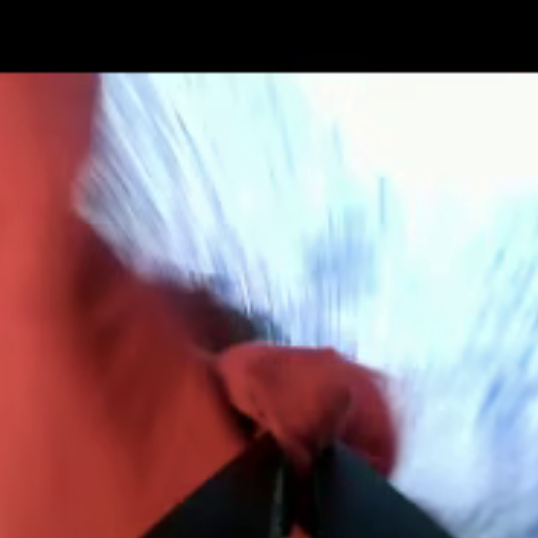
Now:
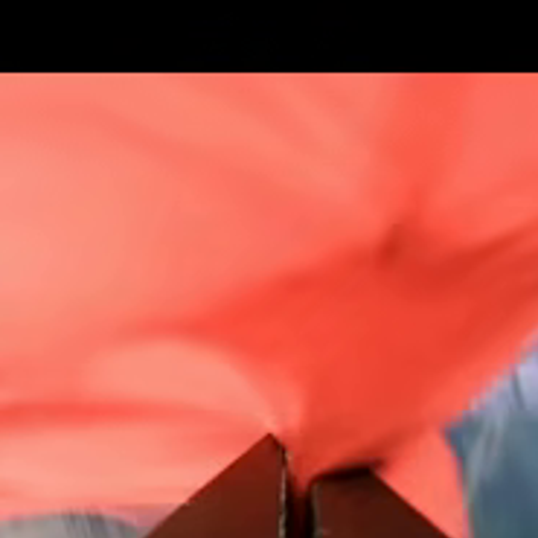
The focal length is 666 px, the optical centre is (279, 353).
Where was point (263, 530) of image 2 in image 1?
on the gripper
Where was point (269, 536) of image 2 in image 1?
on the gripper
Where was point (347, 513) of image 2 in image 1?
on the gripper
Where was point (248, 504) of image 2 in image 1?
on the gripper
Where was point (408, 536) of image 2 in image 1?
on the gripper
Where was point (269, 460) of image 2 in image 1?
on the gripper
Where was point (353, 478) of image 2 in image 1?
on the gripper
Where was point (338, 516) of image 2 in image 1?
on the gripper
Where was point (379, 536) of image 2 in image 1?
on the gripper
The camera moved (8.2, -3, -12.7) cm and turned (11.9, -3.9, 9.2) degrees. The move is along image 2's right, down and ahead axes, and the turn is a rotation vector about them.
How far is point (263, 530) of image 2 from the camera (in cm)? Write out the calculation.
Same point in image 1: it moves with the camera, so can't triangulate
Estimated depth: about 10.6 cm
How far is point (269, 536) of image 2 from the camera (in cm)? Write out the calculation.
Same point in image 1: it moves with the camera, so can't triangulate
Estimated depth: about 10.6 cm
